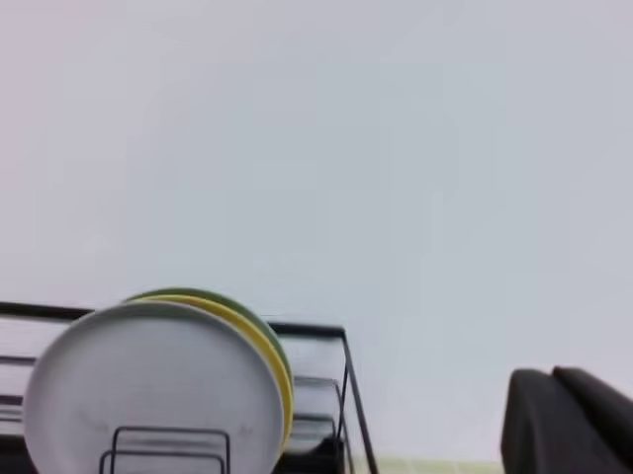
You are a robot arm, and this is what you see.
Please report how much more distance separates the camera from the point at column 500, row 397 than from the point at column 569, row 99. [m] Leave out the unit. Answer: 0.079
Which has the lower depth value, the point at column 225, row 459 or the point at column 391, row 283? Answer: point at column 225, row 459
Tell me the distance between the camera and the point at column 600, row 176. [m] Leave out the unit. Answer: 0.534
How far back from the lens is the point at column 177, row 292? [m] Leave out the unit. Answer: 0.486
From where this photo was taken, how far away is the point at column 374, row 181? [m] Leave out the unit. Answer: 0.524
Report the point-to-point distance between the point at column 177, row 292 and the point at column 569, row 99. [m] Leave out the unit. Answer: 0.366
